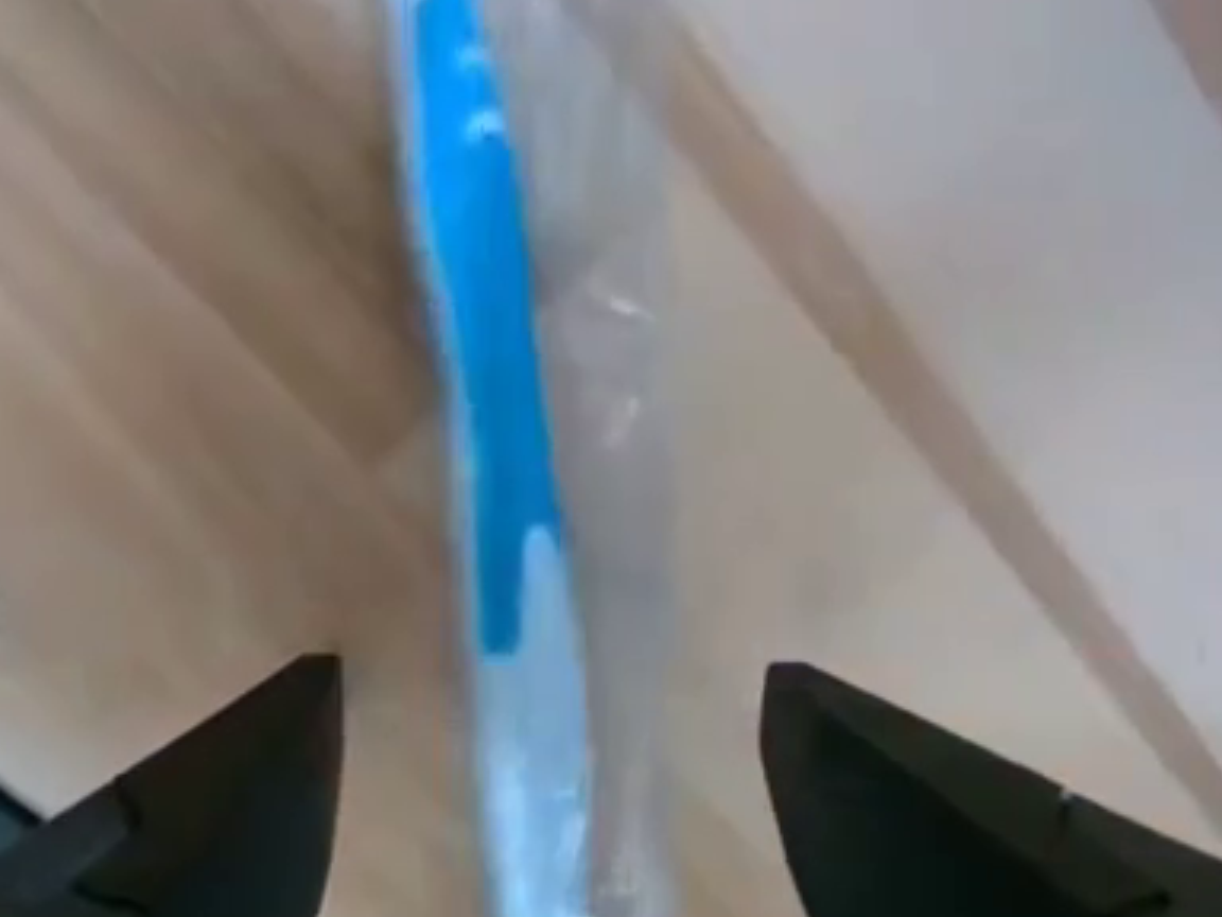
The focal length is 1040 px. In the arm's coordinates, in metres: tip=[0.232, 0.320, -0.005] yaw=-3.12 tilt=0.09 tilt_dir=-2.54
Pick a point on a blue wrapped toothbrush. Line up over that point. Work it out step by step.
Blue wrapped toothbrush: at (491, 488)
Spot straight below the gripper: (558, 697)
Offset right in the image ≈ -0.007 m
Offset up in the image ≈ 0.025 m
Image right, in the arm's axes = (cos(yaw), sin(yaw)) = (cos(-3.12), sin(-3.12)) = (-1.000, -0.022)
Image up, in the arm's axes = (-sin(yaw), cos(yaw)) = (0.022, -1.000)
Move = offset right × image right + offset up × image up = -0.007 × (-1.000, -0.022) + 0.025 × (0.022, -1.000) = (0.008, -0.025) m
Target = tip + move = (0.232, 0.320) + (0.008, -0.025) = (0.240, 0.295) m
Distance to move = √(0.008² + (-0.025)²) = 0.026 m
Already lined up (within 0.02 m)? 0.026 ≥ 0.02, so no
